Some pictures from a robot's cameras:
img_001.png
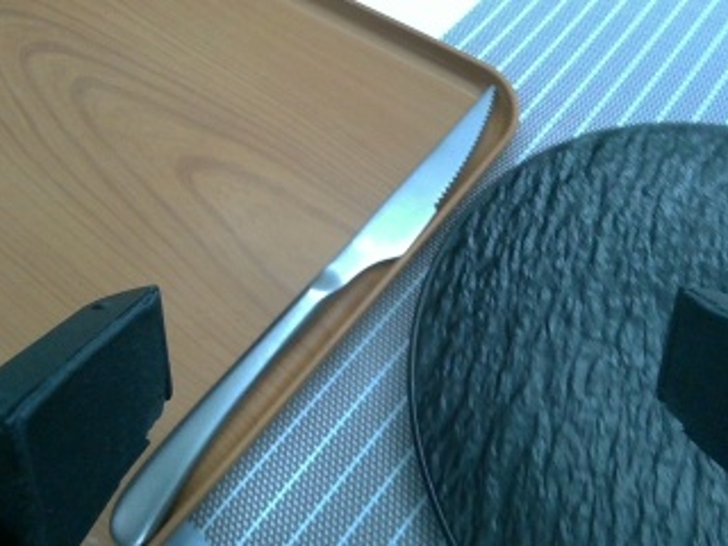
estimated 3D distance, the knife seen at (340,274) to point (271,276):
0.03 metres.
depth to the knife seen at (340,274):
0.20 metres.
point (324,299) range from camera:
0.19 metres.
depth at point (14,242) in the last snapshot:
0.22 metres.
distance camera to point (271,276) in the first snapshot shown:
0.20 metres.
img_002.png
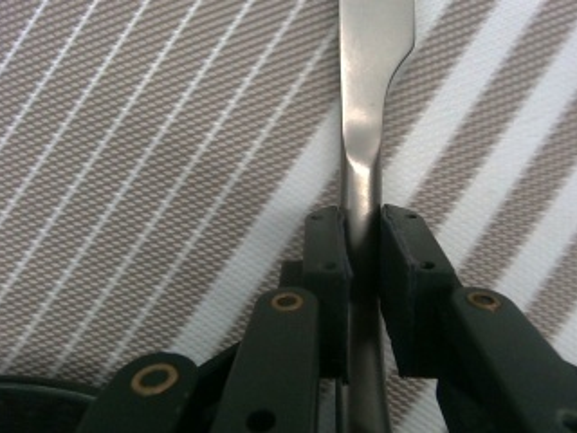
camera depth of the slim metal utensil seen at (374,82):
0.09 metres.
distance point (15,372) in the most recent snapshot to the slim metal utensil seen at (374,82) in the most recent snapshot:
0.13 metres.
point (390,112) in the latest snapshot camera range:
0.11 metres.
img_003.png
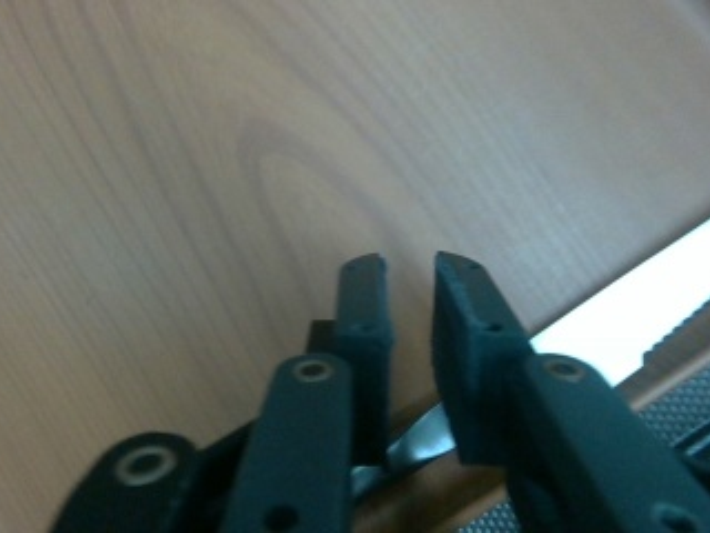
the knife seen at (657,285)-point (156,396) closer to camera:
The knife seen at (657,285).
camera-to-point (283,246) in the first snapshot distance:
0.21 metres.
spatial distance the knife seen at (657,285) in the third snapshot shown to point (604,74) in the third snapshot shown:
0.06 metres.
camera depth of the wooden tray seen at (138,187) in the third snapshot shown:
0.15 metres.
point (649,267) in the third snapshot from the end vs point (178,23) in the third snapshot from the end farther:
Point (178,23) in the third snapshot from the end.
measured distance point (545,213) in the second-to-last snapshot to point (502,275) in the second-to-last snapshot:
0.02 metres.
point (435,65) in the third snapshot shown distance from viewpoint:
0.13 metres.
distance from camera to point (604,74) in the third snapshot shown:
0.13 metres.
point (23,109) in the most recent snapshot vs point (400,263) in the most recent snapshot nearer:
Point (400,263) in the most recent snapshot.
